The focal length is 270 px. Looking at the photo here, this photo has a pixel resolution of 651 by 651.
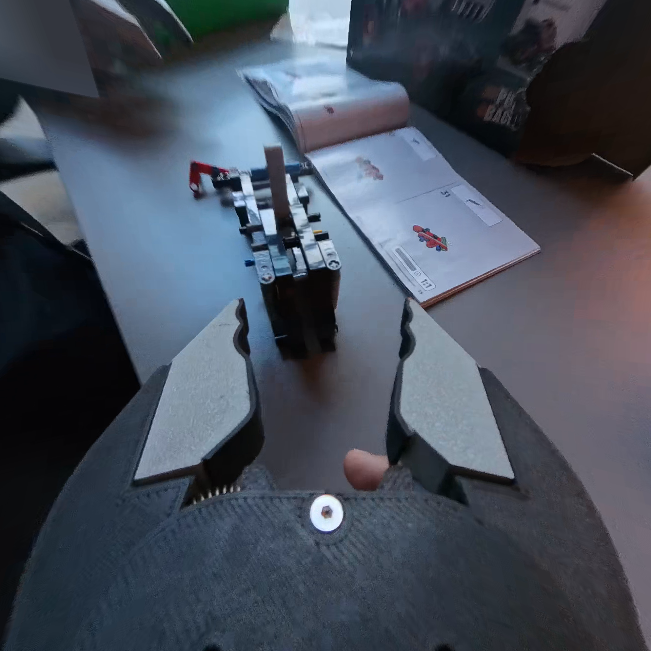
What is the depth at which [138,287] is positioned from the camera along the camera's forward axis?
19.5 centimetres

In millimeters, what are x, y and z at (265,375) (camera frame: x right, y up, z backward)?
(-37, -31, -170)

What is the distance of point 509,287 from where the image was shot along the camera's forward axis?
0.210 m

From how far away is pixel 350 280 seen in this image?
206mm

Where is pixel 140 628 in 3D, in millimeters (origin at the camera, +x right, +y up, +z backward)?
(-26, -42, -38)

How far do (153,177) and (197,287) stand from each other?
135 mm

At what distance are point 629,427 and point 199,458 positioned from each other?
239 millimetres

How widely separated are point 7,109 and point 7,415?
0.335m

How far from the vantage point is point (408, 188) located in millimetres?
253

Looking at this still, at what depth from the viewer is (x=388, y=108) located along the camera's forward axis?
279 millimetres

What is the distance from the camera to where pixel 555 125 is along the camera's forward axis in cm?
25.5

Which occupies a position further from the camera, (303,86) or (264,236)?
(303,86)

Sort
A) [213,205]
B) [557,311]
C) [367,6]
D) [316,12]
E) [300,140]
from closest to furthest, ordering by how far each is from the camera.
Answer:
[557,311], [213,205], [300,140], [367,6], [316,12]

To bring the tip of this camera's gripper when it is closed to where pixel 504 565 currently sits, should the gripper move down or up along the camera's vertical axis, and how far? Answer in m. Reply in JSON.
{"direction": "down", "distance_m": 0.052}

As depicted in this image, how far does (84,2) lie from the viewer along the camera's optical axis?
226 mm

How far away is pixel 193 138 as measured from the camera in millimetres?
277

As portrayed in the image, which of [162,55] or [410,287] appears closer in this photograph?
[410,287]

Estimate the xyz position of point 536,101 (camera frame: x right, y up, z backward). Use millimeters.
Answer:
(188, 200, -243)

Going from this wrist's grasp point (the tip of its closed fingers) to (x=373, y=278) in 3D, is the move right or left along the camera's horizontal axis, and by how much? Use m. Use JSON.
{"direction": "right", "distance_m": 0.037}

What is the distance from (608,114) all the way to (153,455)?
15.87 inches

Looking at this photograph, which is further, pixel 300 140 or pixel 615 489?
pixel 300 140

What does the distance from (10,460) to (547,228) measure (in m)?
0.456

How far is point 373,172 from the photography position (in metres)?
0.260

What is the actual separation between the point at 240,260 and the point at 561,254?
0.264 metres

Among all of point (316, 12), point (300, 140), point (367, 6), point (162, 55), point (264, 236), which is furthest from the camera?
point (316, 12)

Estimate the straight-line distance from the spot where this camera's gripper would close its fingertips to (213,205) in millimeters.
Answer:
156

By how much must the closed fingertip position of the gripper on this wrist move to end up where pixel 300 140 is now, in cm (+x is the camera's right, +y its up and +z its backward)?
(-2.4, 16.2, -10.8)
